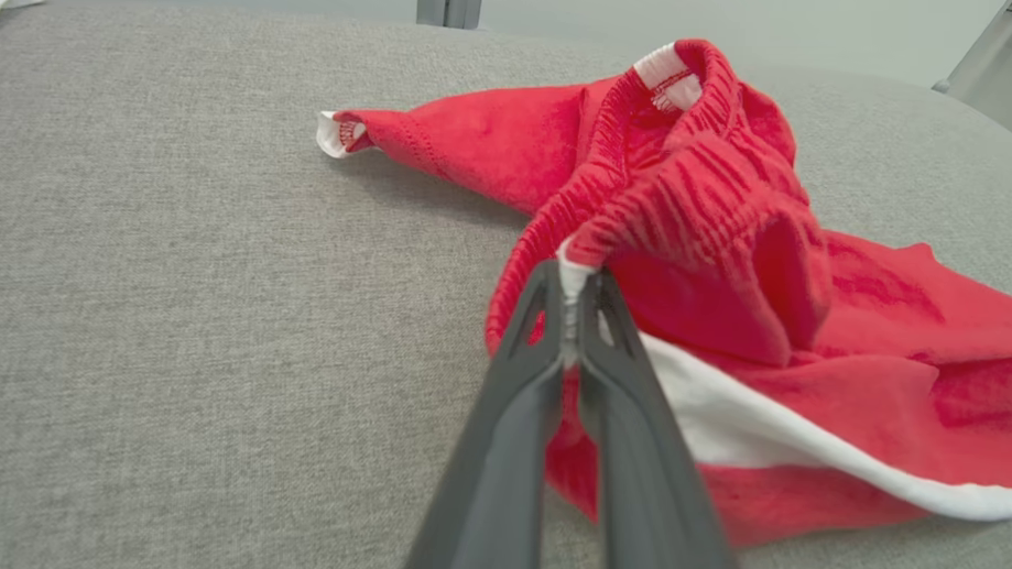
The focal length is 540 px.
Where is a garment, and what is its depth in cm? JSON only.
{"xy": [874, 389], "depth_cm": 15.7}
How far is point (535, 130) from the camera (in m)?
0.22
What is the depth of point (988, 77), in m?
2.24
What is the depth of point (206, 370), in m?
0.15
